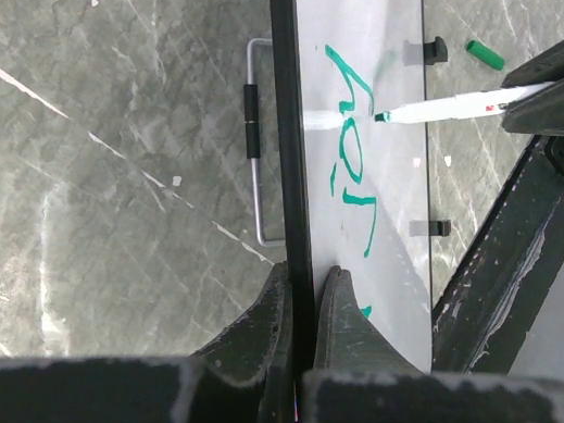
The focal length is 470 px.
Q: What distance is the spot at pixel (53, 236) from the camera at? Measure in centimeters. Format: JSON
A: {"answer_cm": 30.9}
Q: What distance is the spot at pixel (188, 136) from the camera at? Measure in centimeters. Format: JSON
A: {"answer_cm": 33.7}
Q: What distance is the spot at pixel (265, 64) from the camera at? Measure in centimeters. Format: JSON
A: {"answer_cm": 35.3}
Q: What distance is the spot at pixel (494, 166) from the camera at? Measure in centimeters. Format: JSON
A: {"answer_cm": 44.7}
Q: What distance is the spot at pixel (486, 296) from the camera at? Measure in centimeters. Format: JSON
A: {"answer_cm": 44.6}
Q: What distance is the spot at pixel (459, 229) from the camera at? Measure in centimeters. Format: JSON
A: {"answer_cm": 43.3}
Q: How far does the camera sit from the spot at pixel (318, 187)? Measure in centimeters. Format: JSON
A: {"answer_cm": 13.0}
